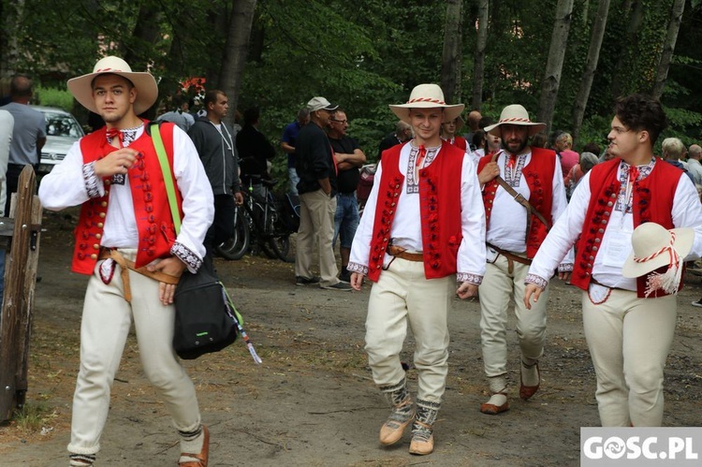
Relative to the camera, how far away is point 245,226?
1448cm

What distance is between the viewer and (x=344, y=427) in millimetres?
6746

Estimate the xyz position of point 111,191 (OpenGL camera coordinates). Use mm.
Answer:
(-1145, 202, -5227)

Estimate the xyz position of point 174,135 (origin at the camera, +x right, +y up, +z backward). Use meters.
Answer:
(-0.86, 0.48, -5.32)

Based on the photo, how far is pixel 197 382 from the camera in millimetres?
7793

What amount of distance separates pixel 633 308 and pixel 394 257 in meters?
1.47

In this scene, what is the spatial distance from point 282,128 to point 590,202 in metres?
17.8

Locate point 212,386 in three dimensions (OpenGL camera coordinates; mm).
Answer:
(-975, -1078, -7711)

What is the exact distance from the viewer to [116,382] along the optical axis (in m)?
7.64

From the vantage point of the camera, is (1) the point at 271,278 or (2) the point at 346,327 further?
(1) the point at 271,278

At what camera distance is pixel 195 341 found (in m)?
5.16

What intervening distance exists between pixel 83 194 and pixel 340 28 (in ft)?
38.9

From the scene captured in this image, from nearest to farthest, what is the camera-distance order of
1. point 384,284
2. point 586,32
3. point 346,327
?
point 384,284
point 346,327
point 586,32

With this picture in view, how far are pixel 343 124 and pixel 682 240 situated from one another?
7851 millimetres

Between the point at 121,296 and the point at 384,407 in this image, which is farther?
the point at 384,407

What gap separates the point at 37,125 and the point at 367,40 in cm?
680

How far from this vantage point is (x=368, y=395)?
768 cm

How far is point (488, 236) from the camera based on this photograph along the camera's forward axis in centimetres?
737

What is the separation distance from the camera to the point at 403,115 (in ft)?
21.8

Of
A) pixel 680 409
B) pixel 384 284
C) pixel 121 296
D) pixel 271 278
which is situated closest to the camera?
pixel 121 296

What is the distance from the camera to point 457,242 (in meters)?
6.20

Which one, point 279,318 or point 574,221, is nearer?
point 574,221

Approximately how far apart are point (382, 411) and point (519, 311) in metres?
1.14
